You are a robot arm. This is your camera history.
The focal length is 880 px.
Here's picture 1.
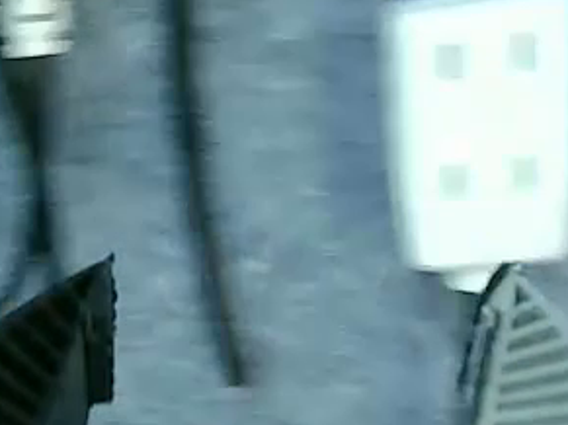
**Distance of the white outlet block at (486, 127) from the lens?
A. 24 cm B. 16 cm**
B.

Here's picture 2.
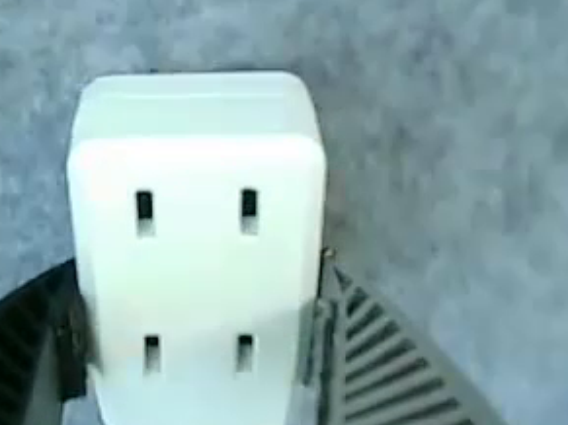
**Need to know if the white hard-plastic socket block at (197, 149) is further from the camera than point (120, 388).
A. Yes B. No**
B.

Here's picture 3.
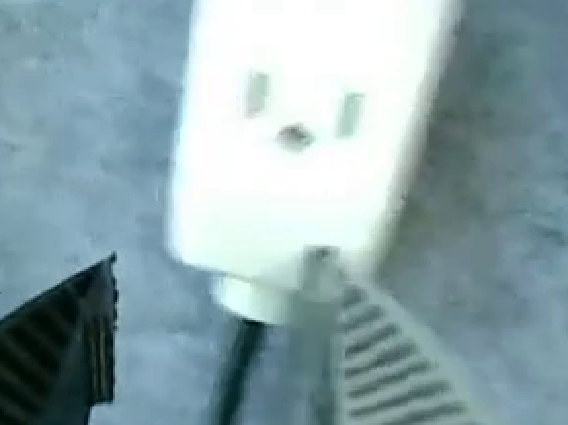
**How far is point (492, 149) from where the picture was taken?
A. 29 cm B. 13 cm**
B.

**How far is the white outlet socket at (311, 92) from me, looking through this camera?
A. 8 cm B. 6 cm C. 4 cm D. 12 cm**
D.

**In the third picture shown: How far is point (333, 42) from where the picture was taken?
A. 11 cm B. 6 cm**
A.

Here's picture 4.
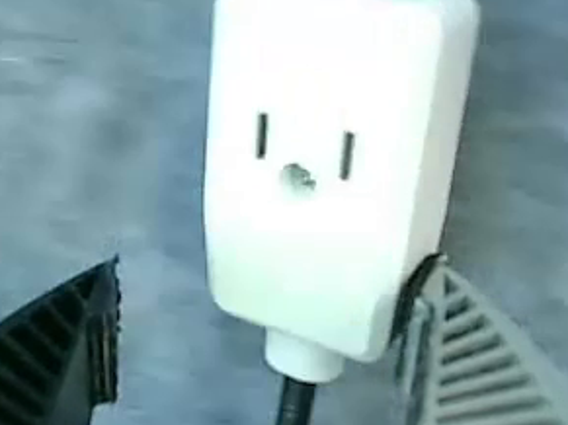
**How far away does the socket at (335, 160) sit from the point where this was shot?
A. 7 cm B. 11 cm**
B.

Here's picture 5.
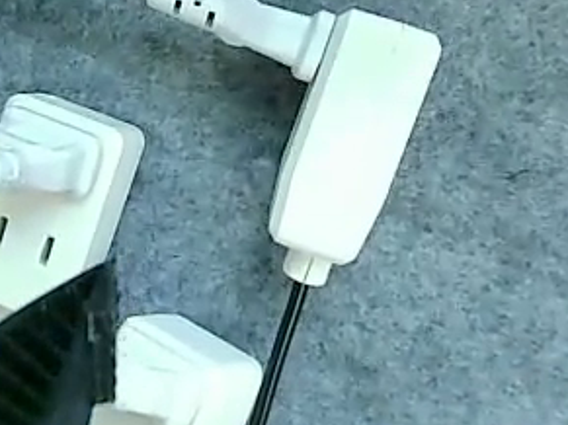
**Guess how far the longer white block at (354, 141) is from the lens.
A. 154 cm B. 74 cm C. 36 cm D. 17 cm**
D.

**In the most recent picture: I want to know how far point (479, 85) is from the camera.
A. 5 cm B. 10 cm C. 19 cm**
C.

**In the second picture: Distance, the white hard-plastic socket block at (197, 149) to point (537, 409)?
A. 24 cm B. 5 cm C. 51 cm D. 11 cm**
D.

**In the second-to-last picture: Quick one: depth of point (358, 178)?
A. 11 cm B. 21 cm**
A.

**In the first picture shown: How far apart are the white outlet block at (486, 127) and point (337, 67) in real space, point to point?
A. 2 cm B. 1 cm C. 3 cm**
C.

